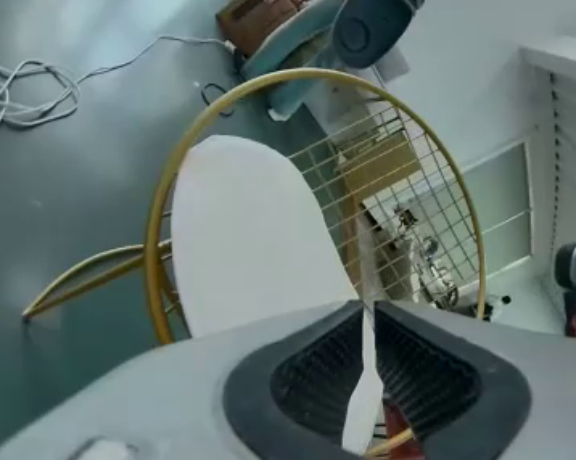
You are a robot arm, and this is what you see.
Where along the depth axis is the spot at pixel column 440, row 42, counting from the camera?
Approx. 153.1 centimeters
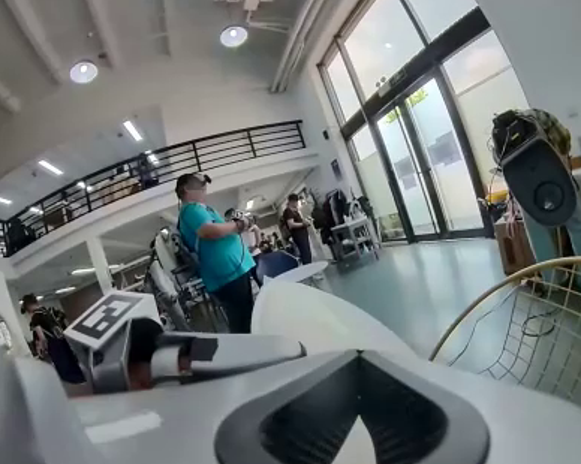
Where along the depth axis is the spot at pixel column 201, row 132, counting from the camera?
Approx. 515.4 centimeters
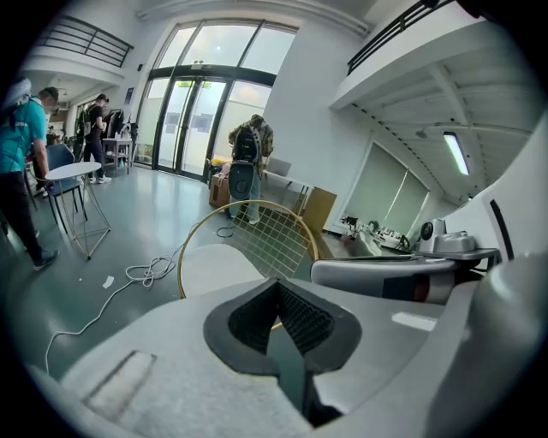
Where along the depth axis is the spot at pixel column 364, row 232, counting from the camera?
Approx. 290.8 centimeters
